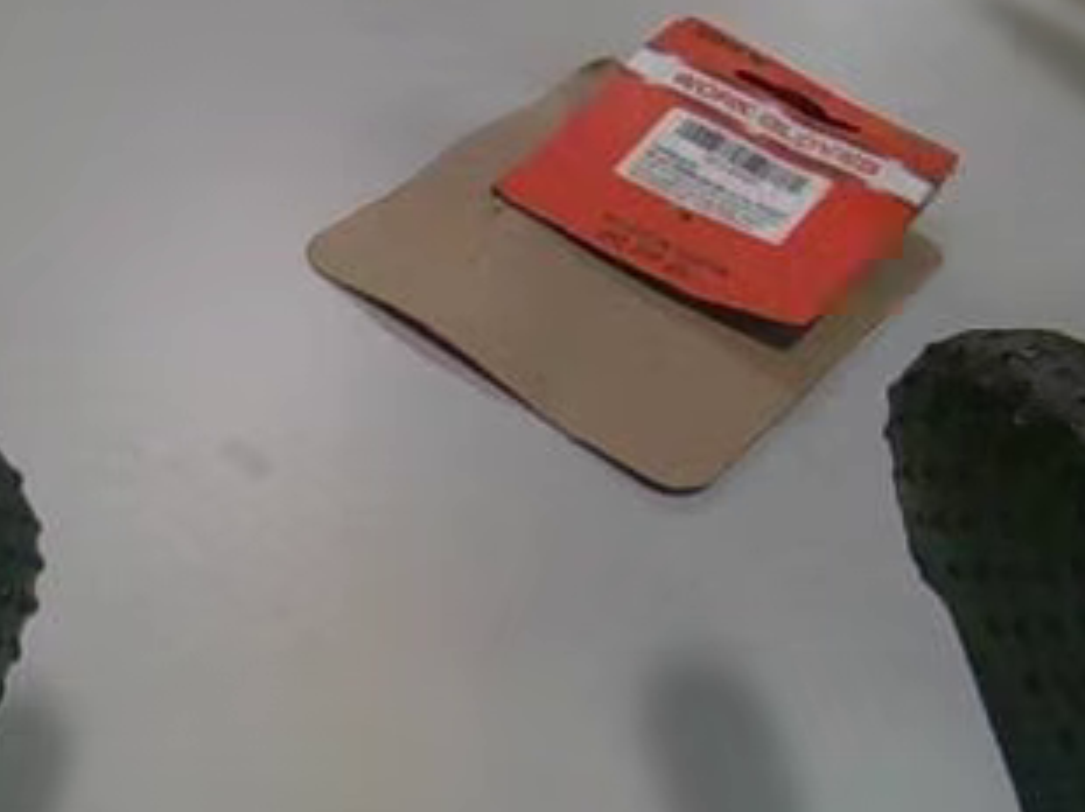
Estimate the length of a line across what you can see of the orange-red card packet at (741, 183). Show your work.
Real span ≈ 5.1 cm
Edge pixels: (588, 103), (882, 257)
Apparent span = √((882 - 588)² + (257 - 103)²) = 332 px
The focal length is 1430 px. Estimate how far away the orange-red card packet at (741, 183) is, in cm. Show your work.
Depth = focal length · real span / apparent span = 1430 · 5.1 / 332 = 22.0 cm
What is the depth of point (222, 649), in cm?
14.6
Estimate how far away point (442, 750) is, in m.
0.140
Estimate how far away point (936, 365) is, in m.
0.100
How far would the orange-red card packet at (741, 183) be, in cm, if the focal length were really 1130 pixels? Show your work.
Depth = focal length · real span / apparent span = 1130 · 5.1 / 332 = 17.4 cm
